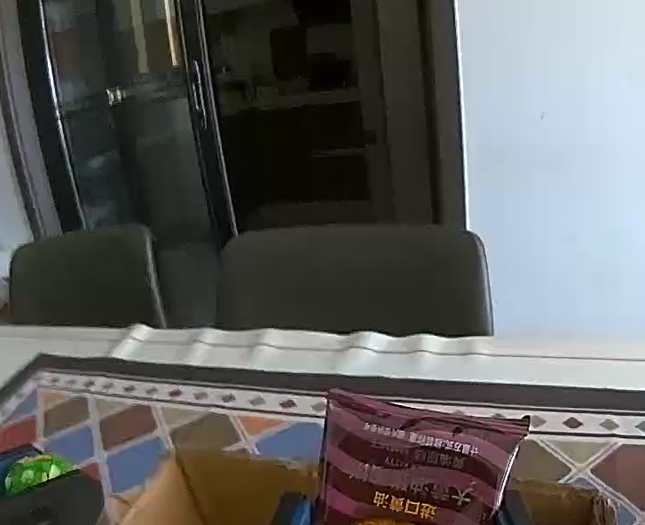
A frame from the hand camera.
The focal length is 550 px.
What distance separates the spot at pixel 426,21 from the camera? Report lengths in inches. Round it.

47 in.

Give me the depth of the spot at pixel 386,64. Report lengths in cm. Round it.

143 cm.

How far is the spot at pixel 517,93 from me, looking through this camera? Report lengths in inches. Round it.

46 in.

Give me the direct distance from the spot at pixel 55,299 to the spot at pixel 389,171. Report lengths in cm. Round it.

99 cm.

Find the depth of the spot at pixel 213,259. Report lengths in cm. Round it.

180 cm.

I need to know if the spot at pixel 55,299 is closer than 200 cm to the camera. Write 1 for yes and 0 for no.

1

